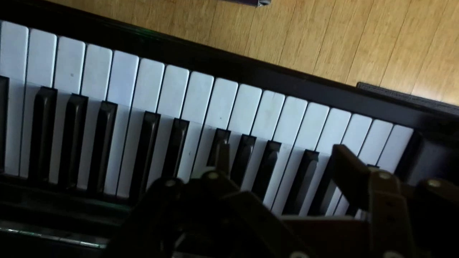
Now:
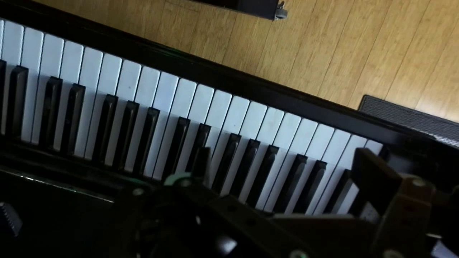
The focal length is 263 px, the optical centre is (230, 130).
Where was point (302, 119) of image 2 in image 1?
[308, 103]
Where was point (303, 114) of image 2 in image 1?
[309, 98]
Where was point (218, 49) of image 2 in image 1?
[199, 42]
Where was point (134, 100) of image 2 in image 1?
[80, 92]
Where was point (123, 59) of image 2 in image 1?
[59, 36]
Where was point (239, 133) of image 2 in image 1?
[227, 128]
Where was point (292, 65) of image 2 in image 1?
[280, 55]
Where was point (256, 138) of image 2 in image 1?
[250, 133]
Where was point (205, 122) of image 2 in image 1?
[181, 116]
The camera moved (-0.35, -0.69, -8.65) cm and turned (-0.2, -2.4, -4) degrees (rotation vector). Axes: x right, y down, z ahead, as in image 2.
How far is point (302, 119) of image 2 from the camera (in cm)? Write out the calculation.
In image 1: (308, 103)
Lens distortion: small
Without the rotation = (308, 103) rotated by (0.2, 2.4, 4) degrees = (322, 108)
Parallax in x = 322 - 302 = 20 px
Pixels from centre = 322 - 230 = 92 px
Depth = (focal length * move right - pixels from centre * move ahead) / parallax = (263 * (-0.35) - 92 * (-8.65)) / 20 = (-92.05 - (-795.8)) / 20 = 703.75 / 20 = 35.2 cm
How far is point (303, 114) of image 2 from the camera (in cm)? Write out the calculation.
In image 1: (309, 98)
Lens distortion: small
Without the rotation = (309, 98) rotated by (0.2, 2.4, 4) degrees = (323, 103)
Parallax in x = 323 - 303 = 20 px
Pixels from centre = 323 - 230 = 93 px
Depth = (focal length * move right - pixels from centre * move ahead) / parallax = (263 * (-0.35) - 93 * (-8.65)) / 20 = (-92.05 - (-804.45)) / 20 = 712.4 / 20 = 35.6 cm
